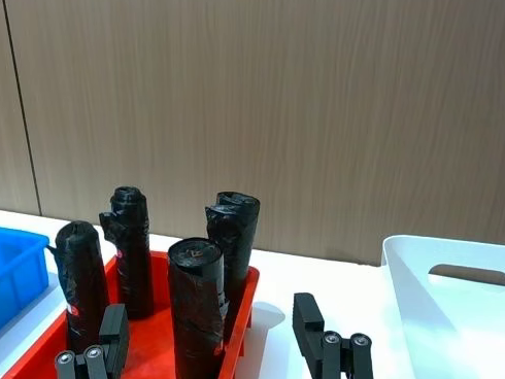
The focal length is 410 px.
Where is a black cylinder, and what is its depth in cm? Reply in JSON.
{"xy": [199, 306], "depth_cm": 31.7}
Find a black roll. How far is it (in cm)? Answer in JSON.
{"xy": [124, 225], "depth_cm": 44.1}
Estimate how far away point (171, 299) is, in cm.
33.4
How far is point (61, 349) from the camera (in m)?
0.383
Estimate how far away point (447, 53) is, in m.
0.475
